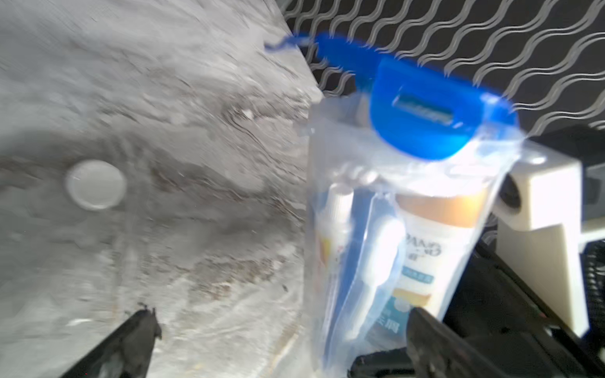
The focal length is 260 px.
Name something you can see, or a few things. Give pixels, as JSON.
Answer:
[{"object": "cup", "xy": [326, 157]}]

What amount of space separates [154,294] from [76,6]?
1.053 feet

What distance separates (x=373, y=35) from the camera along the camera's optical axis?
1.996 feet

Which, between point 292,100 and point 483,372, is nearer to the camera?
point 483,372

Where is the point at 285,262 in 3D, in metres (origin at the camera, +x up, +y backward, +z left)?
(-0.096, -0.375, 0.025)

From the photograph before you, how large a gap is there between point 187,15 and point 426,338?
0.503m

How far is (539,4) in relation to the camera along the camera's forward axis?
452mm

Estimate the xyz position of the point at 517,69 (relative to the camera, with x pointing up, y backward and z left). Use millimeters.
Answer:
(199, -487, -378)

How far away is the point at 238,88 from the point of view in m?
0.437

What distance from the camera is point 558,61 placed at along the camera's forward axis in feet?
1.497

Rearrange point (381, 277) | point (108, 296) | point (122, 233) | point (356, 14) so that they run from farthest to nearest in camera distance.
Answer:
point (356, 14), point (122, 233), point (108, 296), point (381, 277)

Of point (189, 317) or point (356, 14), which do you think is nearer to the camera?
point (189, 317)

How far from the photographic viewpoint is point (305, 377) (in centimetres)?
33.1

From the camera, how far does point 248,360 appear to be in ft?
0.938

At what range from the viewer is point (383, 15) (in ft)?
1.933

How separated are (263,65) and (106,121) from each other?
1.089 ft

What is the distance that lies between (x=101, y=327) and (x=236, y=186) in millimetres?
201

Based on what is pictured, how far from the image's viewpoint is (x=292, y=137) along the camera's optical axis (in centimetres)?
50.0
